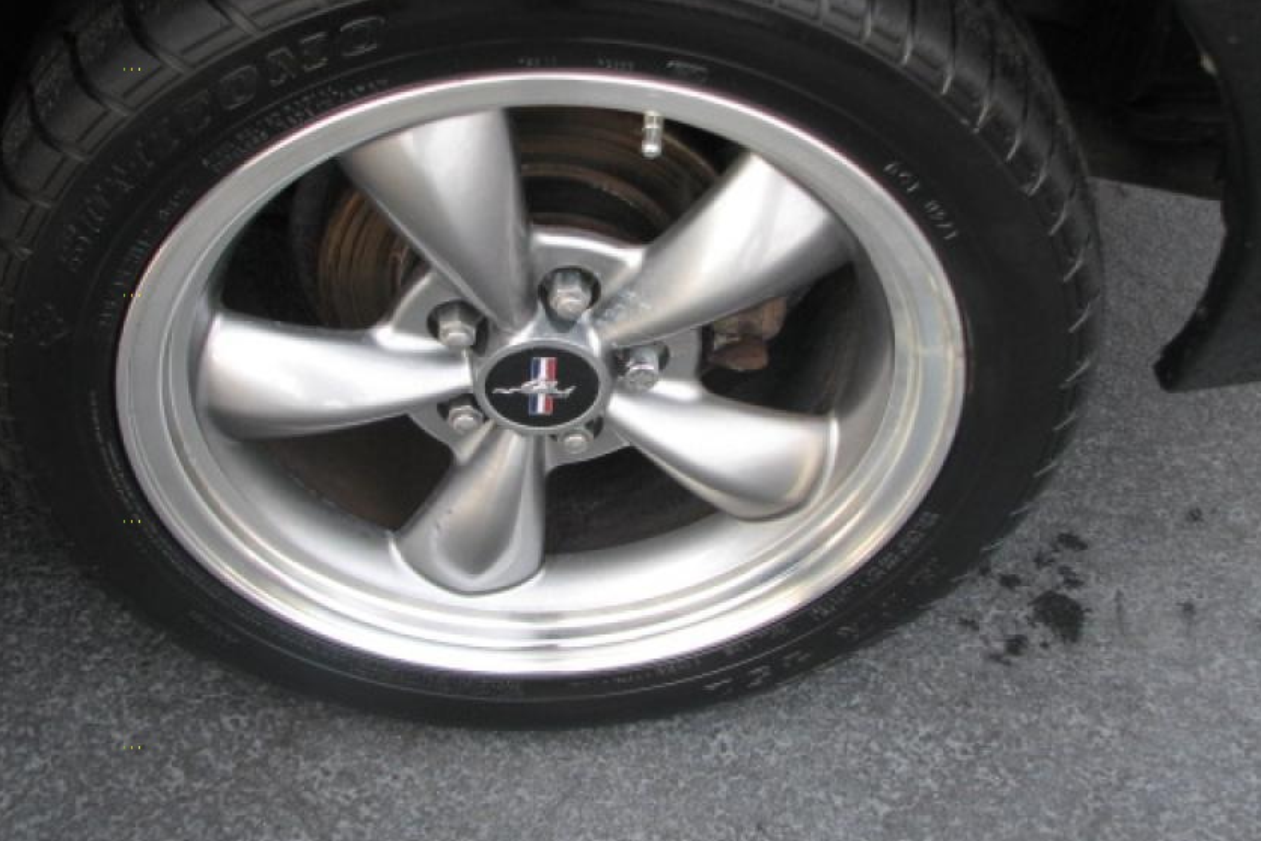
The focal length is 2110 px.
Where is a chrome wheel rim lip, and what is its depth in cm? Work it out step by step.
Location: (591, 585)
Opposite edges: (128, 449), (955, 412)
Size in the image = sqrt((955 - 128)^2 + (449 - 412)^2) = 828 px
Actual size: about 48.1 cm
Distance = focal length * actual size / size in the image = 2110 * 48.1 / 828 = 122.6 cm
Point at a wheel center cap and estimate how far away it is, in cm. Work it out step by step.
Location: (541, 386)
Opposite edges: (478, 386), (603, 388)
Size in the image = sqrt((603 - 478)^2 + (388 - 386)^2) = 125 px
Actual size: about 7.2 cm
Distance = focal length * actual size / size in the image = 2110 * 7.2 / 125 = 121.5 cm
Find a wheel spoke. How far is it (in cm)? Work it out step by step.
Location: (318, 376)
Opposite edges: (198, 376), (469, 376)
Size in the image = 469 - 198 = 271 px
Actual size: about 15.6 cm
Distance = focal length * actual size / size in the image = 2110 * 15.6 / 271 = 121.5 cm
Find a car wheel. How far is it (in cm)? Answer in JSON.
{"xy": [532, 269], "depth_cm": 117.1}
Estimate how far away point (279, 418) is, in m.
1.222
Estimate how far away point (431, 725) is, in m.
1.308
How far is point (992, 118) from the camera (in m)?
1.063
